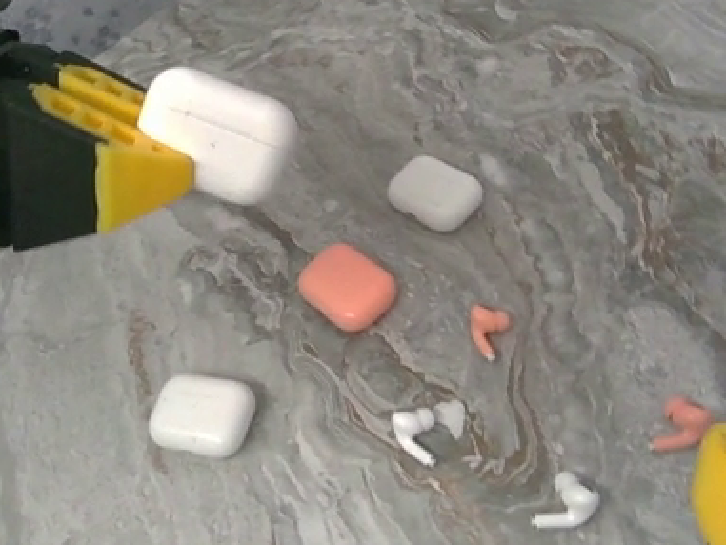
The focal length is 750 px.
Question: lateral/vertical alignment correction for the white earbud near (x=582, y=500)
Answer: About 4.7 inches right and 8.0 inches down.

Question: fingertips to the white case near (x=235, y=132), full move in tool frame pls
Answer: Move 1.3 inches left, 1.2 inches down and 7.7 inches forward.

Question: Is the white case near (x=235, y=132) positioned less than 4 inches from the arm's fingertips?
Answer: No.

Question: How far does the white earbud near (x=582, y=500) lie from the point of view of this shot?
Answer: Somewhere near 13.4 inches.

